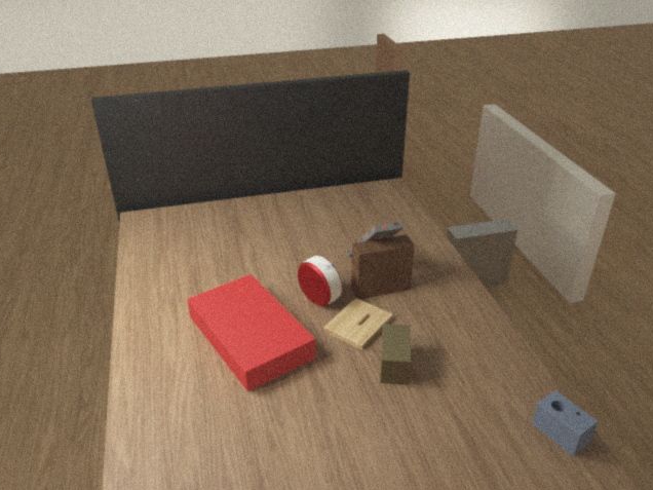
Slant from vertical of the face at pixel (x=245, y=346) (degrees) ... 90
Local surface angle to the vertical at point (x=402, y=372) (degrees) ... 0
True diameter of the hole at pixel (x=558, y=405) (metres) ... 0.019
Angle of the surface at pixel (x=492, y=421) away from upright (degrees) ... 90
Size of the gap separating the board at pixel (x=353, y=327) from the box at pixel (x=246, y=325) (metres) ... 0.046
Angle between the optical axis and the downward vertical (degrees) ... 56
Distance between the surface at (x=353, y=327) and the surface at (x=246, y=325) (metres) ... 0.177
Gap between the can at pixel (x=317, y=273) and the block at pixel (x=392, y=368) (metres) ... 0.113
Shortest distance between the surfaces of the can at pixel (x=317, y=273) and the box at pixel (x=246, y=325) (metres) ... 0.064
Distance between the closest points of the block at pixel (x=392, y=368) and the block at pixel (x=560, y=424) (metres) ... 0.179
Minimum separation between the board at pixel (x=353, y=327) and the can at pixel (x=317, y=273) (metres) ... 0.020
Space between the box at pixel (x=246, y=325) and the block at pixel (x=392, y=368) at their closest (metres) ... 0.102
